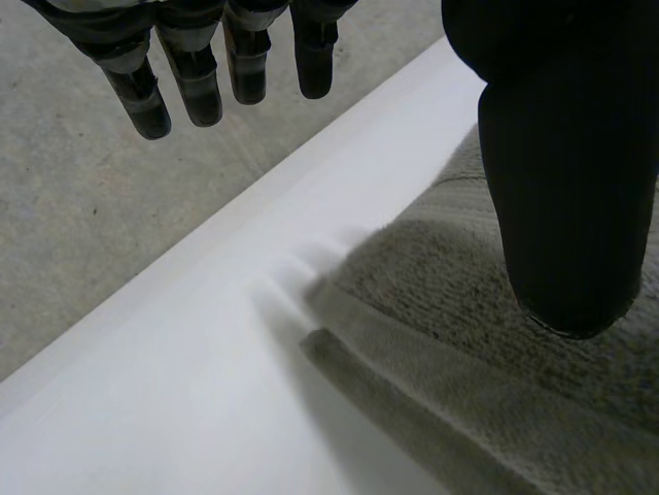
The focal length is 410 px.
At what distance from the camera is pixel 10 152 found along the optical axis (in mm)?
483

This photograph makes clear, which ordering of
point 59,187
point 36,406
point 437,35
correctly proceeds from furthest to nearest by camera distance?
point 437,35, point 59,187, point 36,406

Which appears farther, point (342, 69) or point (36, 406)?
point (342, 69)

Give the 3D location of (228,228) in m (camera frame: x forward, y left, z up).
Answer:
(0.497, 0.126, 0.028)

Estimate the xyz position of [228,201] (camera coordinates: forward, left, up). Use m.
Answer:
(0.600, 0.152, 0.073)

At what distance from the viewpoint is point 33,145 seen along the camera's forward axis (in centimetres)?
49.0

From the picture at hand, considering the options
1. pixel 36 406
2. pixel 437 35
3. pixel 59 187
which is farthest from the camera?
pixel 437 35

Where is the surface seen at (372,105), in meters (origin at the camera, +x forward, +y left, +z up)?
(0.576, -0.060, 0.207)

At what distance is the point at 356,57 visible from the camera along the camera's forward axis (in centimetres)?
62.8

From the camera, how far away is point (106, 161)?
1.724ft

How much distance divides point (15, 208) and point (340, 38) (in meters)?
0.501

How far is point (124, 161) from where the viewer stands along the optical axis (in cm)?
53.4

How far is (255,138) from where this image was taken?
1.955ft

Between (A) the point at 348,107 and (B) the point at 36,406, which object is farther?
(A) the point at 348,107

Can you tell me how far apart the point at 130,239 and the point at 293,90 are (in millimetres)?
319

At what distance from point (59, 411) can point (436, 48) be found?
67.1 cm

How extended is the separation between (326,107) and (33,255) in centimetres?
45.5

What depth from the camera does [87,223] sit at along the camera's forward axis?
0.533 metres

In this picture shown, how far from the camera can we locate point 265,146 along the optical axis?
23.79 inches

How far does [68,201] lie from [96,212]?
3.4 cm

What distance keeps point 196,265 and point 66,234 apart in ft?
0.699

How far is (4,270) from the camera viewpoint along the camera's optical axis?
50.9 centimetres

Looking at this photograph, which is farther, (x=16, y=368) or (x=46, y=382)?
(x=16, y=368)
